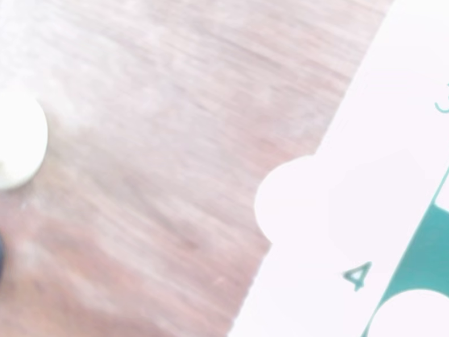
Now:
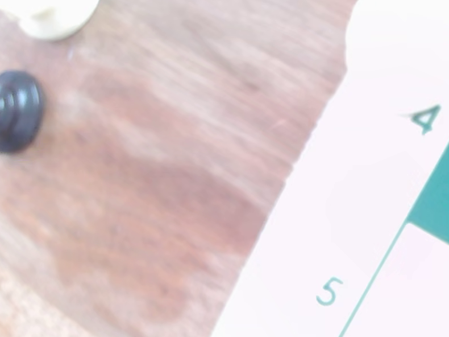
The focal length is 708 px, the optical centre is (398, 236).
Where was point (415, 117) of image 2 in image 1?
[347, 274]
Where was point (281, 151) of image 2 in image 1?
[222, 307]
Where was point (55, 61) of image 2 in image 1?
[11, 210]
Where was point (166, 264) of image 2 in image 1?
out of view
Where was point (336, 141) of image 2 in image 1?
[271, 299]
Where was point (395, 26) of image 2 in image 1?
[303, 206]
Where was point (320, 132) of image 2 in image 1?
[256, 290]
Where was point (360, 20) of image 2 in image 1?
[266, 203]
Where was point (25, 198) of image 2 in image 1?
out of view
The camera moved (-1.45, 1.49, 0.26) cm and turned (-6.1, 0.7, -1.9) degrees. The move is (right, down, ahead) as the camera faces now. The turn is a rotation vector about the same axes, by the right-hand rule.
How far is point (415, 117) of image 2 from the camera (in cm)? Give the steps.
Match in image 1: (347, 274)
Lens distortion: small
Without the rotation = (347, 274) rotated by (6.1, -0.7, 1.9) degrees = (338, 197)
Disparity in y = 197 - 117 = 80 px
Pixels from centre = 197 - 236 = -39 px
Depth = (focal length * move down - pixels from centre * move ahead) / disparity = (708 * 1.49 - (-39) * 0.26) / 80 = (1054.92 - (-10.14)) / 80 = 1065.06 / 80 = 13.3 cm
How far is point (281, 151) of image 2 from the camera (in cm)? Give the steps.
Match in image 1: (222, 307)
Lens distortion: too large to triangulate
Depth by eye ≈ 13.4 cm
